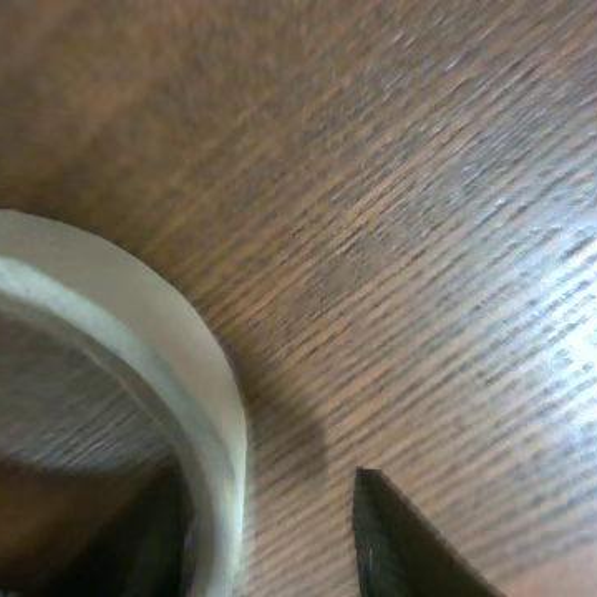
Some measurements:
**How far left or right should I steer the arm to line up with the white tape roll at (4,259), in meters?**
It's 0.037 m left.

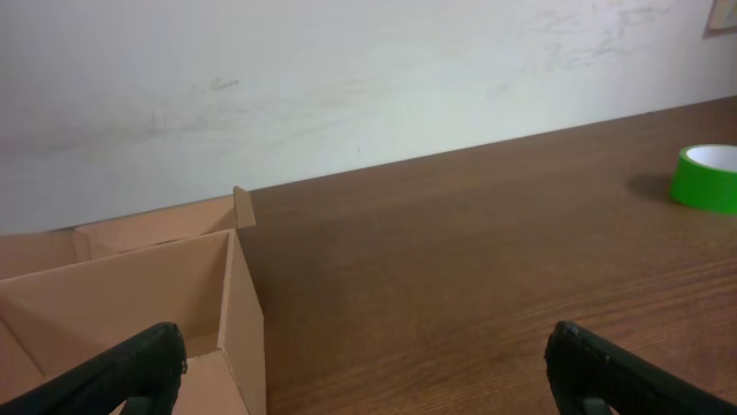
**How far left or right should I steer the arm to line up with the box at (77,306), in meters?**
It's 0.242 m left.

